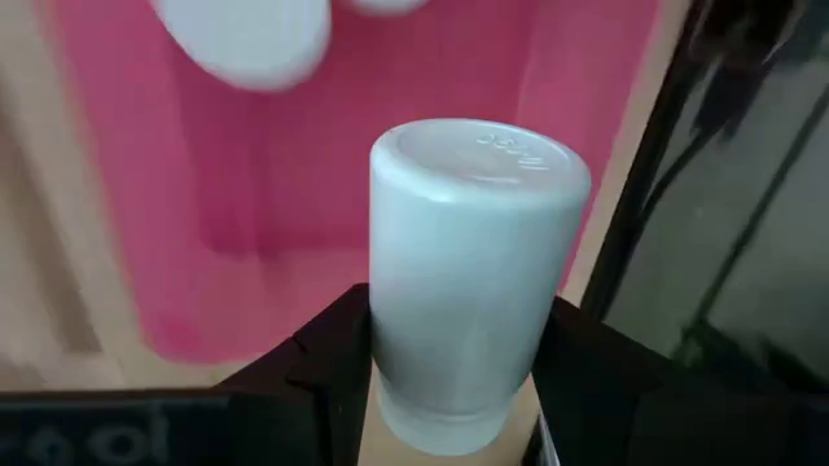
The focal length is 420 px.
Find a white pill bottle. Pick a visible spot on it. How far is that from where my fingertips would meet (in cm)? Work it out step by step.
Where the fingertips would meet: at (456, 310), depth ≈ 11.0 cm
White pill bottle: at (472, 246), depth ≈ 7.0 cm
Ahead = object depth - fingertip depth = 7.0 - 11.0 = -4.0 cm
Right of the fingertips ≈ -0.1 cm
Down from the fingertips ≈ -1.7 cm
Distance = √(ahead² + right² + down²) = √((-4.0)² + (-0.1)² + (-1.7)²) = 4.3 cm
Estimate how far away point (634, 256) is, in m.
0.308
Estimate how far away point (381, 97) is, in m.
0.207
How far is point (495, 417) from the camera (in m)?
0.097
